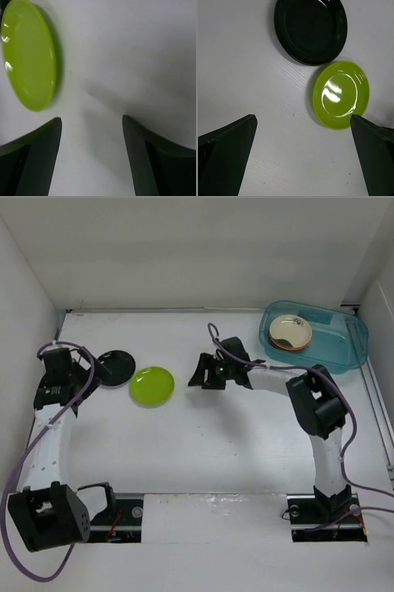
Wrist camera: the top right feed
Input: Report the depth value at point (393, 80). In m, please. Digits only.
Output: 0.41
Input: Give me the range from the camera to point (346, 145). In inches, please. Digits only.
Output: 15
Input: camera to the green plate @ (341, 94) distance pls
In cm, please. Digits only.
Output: 35
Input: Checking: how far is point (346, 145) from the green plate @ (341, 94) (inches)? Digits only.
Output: 5
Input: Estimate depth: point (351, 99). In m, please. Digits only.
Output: 0.36
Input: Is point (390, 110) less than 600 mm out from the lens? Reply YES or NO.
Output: YES
